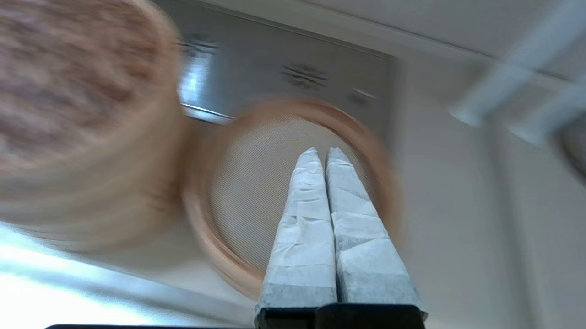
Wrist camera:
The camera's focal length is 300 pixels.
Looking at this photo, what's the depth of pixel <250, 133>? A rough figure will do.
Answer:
36 cm
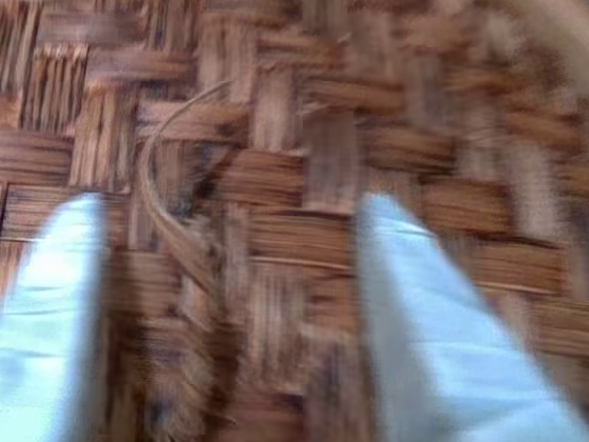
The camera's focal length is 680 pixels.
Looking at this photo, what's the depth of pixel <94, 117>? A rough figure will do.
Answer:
15 cm
